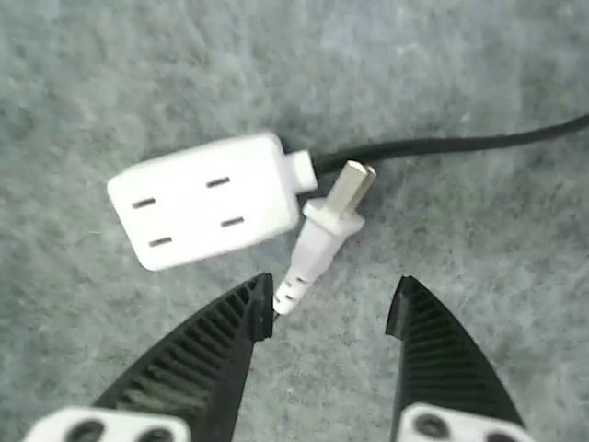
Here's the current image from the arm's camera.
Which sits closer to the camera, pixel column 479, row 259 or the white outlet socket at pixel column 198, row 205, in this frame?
The white outlet socket at pixel column 198, row 205
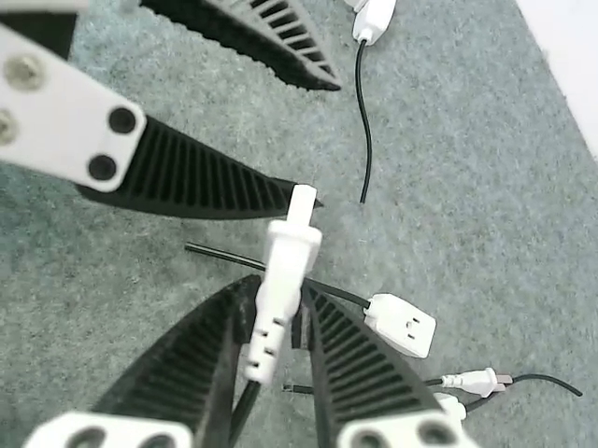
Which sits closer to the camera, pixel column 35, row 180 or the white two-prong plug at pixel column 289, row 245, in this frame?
The white two-prong plug at pixel column 289, row 245
